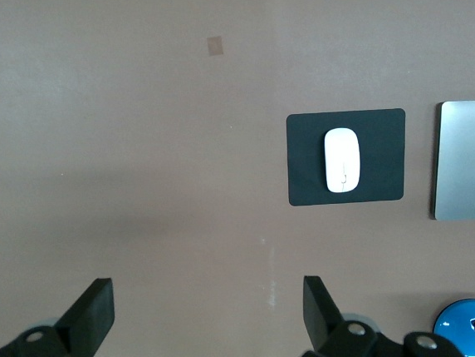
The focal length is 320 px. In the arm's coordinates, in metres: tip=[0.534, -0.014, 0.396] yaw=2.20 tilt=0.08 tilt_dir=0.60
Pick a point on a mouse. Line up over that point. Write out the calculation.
Mouse: at (342, 159)
Where the gripper would land: (224, 159)
Error right in the picture ≈ 0.200 m
Error up in the picture ≈ -0.002 m
Picture right, in the arm's axes = (cos(yaw), sin(yaw)) = (cos(2.20), sin(2.20)) = (-0.589, 0.808)
Picture up, in the arm's axes = (-sin(yaw), cos(yaw)) = (-0.808, -0.589)
Move = error right × picture right + error up × picture up = 0.200 × (-0.589, 0.808) + (-0.002) × (-0.808, -0.589) = (-0.116, 0.163) m
Target = tip + move = (0.534, -0.014) + (-0.116, 0.163) = (0.418, 0.149) m
Distance to move = √((-0.116)² + 0.163²) = 0.200 m
Lined up already (within 0.02 m)? 0.200 ≥ 0.02, so no
